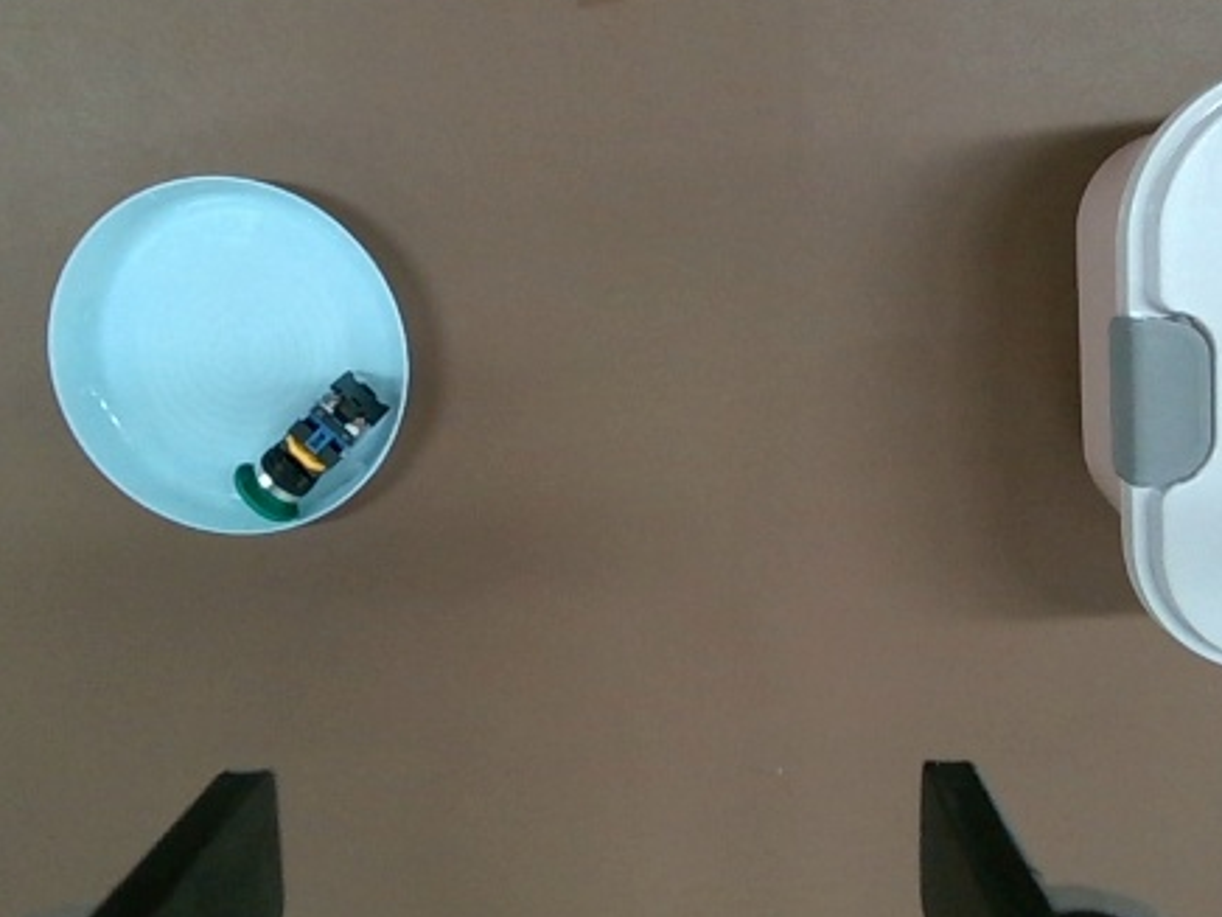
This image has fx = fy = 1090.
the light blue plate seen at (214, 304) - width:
18.2 cm
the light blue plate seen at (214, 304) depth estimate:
55.6 cm
